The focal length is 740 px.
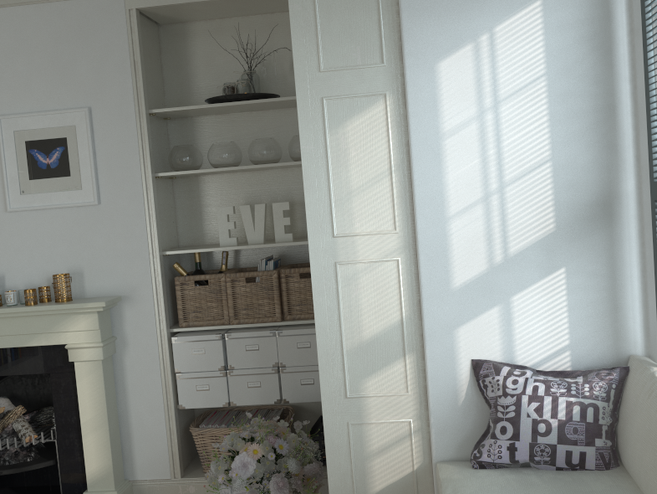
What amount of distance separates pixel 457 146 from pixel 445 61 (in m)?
0.30

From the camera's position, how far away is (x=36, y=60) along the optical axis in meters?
3.84

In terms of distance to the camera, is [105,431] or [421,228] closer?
[421,228]

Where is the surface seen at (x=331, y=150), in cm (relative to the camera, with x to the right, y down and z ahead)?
(1, -36, 273)

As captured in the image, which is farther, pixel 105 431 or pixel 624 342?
pixel 105 431

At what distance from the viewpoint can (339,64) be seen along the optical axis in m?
2.70

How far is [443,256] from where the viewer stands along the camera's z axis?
267cm

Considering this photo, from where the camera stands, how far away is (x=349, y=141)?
2720mm

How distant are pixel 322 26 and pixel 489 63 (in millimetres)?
618

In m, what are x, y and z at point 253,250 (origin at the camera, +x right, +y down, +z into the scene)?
(-0.42, 0.02, 4.17)

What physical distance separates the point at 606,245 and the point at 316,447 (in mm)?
1714

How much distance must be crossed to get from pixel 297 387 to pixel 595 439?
1709mm

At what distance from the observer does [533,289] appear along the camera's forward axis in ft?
8.68

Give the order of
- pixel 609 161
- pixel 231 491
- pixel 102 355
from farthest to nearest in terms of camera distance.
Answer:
pixel 102 355 → pixel 231 491 → pixel 609 161

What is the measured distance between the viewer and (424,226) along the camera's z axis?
2.67m

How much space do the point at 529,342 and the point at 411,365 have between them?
437mm

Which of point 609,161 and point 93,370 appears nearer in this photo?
point 609,161

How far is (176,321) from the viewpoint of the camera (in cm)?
410

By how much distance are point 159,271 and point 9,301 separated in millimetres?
759

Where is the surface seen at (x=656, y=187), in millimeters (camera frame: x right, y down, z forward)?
(1045, -188, 2334)

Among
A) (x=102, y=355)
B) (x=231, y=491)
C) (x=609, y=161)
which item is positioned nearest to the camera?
(x=609, y=161)

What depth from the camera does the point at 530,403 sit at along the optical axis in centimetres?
251

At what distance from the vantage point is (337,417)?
2804mm
